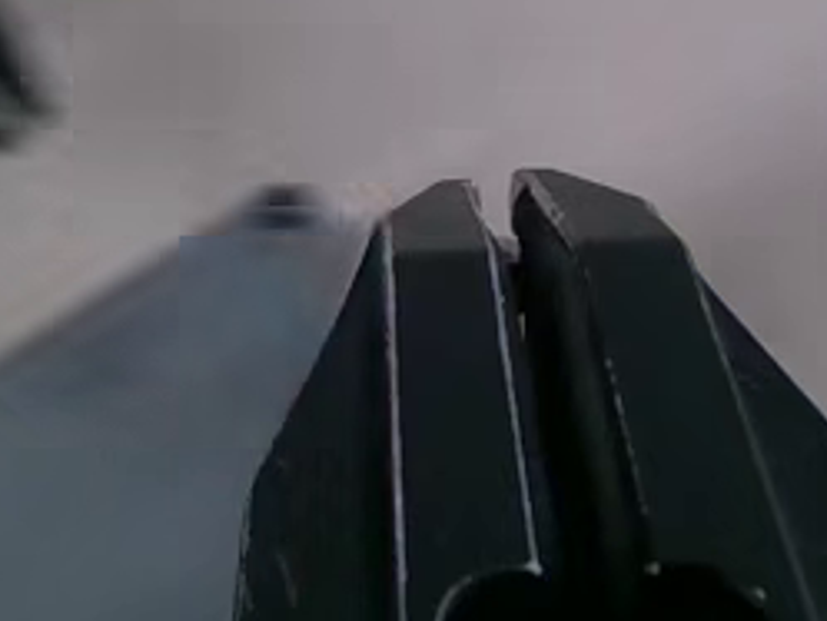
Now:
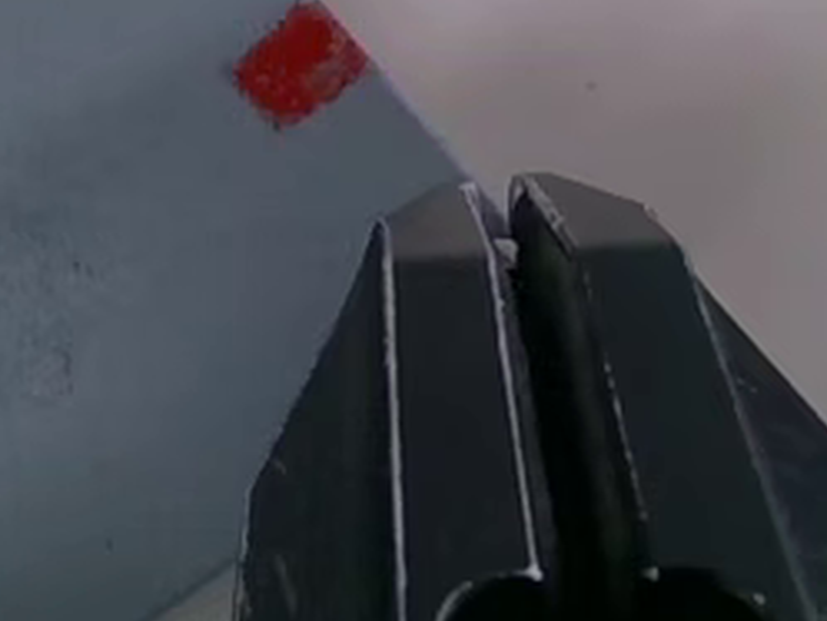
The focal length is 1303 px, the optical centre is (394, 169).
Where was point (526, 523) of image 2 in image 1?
on the gripper
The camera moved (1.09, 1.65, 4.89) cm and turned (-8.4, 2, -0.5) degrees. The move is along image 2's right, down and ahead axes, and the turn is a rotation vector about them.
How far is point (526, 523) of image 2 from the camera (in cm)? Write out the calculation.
In image 1: it moves with the camera, so can't triangulate
Depth by eye ~ 6.2 cm
